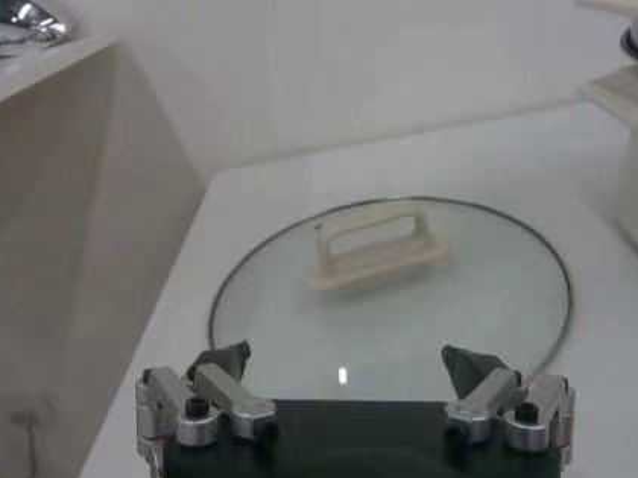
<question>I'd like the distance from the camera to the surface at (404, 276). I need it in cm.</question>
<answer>41.2cm</answer>
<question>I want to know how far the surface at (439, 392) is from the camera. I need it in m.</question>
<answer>0.311m</answer>
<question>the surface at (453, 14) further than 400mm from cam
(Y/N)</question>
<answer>Y</answer>
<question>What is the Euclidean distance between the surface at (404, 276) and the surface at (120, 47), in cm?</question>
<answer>45.8cm</answer>
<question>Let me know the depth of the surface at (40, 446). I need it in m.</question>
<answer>1.011m</answer>
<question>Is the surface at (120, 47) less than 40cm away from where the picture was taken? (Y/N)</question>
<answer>N</answer>
